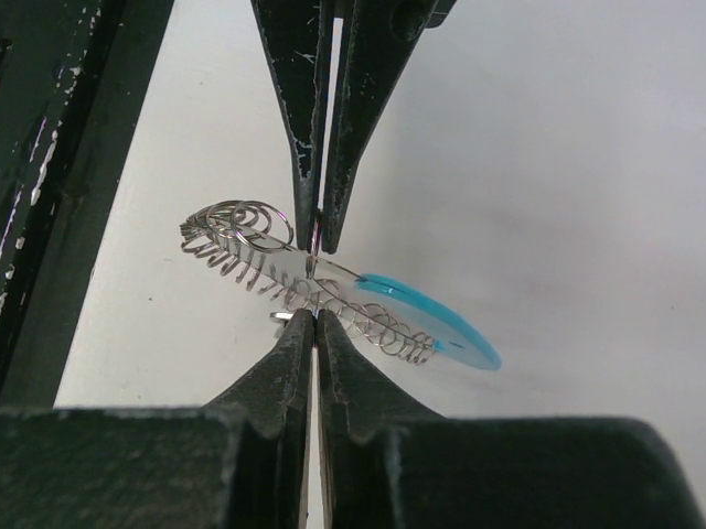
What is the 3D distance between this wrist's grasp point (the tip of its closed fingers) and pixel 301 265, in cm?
2.3

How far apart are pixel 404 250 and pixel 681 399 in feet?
0.790

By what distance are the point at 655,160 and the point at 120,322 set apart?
0.419 m

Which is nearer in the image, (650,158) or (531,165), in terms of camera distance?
(531,165)

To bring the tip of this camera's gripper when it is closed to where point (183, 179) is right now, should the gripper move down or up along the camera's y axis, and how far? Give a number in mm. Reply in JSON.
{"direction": "up", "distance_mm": 71}

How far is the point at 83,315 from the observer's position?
0.866 feet

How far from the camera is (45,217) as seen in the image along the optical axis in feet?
0.880

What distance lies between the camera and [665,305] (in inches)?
14.86

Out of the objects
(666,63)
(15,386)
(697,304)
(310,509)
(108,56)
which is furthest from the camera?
(666,63)

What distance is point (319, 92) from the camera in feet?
0.398

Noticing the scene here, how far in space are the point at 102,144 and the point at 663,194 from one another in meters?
0.419

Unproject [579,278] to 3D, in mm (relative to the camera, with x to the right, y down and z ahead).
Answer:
(166, 10, 360)

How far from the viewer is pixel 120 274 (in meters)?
0.273

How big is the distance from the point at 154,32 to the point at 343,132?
249 mm

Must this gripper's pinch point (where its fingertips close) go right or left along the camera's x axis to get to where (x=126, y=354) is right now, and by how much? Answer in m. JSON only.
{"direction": "left", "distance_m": 0.120}

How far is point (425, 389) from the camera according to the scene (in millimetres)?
313

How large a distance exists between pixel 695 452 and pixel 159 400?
0.381 m

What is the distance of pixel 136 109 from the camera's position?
0.294 meters

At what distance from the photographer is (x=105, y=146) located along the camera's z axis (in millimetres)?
286

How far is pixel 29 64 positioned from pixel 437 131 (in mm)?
269

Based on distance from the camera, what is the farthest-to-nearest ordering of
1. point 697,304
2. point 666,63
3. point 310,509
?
point 666,63 → point 697,304 → point 310,509

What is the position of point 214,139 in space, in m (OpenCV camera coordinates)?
(-0.090, -0.081, 0.300)

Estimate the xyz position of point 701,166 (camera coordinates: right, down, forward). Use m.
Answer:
(0.286, -0.081, 0.410)

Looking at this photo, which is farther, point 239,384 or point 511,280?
point 511,280

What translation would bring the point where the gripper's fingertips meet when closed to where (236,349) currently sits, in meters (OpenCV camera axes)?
(-0.059, 0.035, 0.135)

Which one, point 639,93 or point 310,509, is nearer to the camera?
point 310,509

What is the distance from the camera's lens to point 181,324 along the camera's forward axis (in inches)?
10.94
